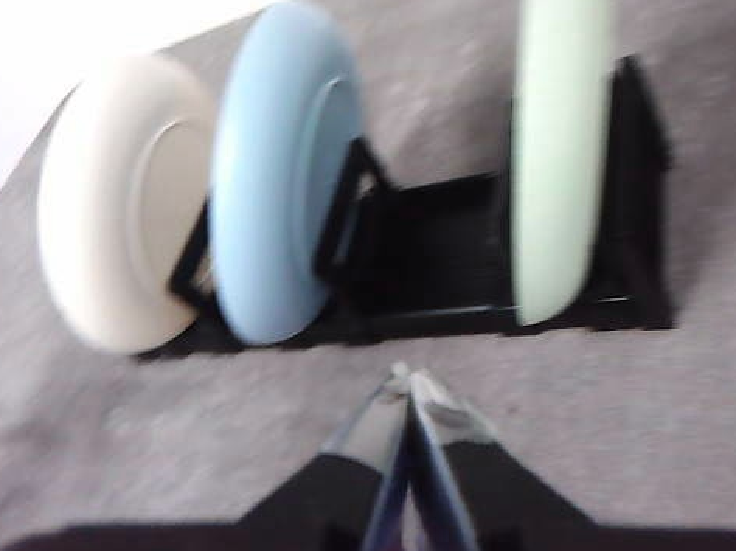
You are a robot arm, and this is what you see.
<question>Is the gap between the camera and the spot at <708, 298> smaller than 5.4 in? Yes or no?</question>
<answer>no</answer>
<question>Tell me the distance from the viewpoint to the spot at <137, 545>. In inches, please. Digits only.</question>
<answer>2.3</answer>
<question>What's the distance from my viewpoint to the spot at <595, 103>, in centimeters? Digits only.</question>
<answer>25.2</answer>
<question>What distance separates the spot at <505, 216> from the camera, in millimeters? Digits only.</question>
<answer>352</answer>
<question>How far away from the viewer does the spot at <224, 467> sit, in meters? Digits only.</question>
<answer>0.454</answer>
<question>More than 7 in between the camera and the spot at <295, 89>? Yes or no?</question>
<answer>yes</answer>
